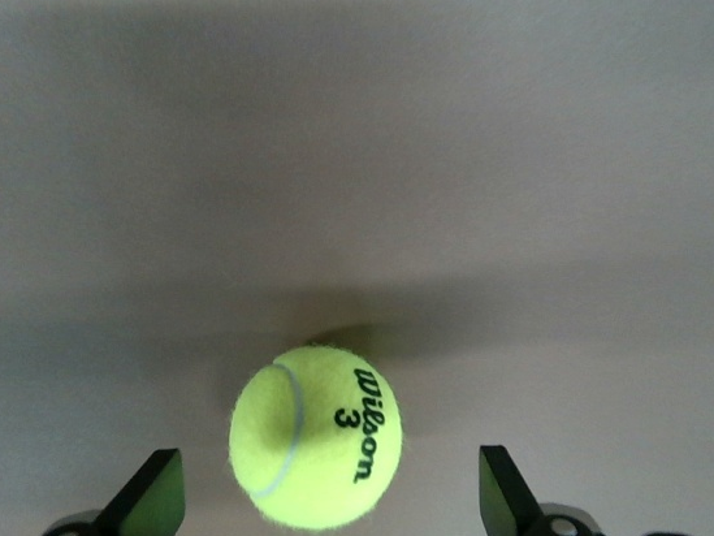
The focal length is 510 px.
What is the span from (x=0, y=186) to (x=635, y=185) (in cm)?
22.8

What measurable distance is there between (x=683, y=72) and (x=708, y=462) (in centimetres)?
19.7

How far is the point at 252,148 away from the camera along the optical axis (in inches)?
6.86

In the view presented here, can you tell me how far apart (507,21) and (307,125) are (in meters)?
0.071

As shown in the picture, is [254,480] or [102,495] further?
[102,495]

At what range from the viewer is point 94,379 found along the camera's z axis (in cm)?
22.7

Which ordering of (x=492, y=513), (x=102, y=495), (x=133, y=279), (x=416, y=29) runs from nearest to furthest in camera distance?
(x=492, y=513)
(x=416, y=29)
(x=133, y=279)
(x=102, y=495)

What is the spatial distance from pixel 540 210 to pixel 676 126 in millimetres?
51

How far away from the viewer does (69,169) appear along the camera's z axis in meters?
0.179

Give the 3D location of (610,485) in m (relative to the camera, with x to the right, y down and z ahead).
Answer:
(0.132, 0.114, 0.258)

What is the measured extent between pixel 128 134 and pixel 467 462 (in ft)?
0.692

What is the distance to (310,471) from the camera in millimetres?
169

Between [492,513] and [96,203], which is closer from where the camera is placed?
[492,513]

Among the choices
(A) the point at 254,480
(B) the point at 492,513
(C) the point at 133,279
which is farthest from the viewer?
(C) the point at 133,279

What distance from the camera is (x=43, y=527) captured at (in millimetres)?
278

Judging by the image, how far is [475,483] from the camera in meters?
0.258

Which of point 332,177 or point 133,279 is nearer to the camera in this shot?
point 332,177

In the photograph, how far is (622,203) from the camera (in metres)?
0.181

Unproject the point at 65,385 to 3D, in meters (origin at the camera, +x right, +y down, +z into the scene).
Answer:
(-0.133, 0.054, 0.229)

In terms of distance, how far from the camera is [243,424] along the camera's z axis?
0.184m

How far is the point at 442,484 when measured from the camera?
0.849 feet

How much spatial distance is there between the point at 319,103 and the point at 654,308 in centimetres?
15.7

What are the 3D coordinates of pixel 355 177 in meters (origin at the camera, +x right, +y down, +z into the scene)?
(0.000, -0.032, 0.179)
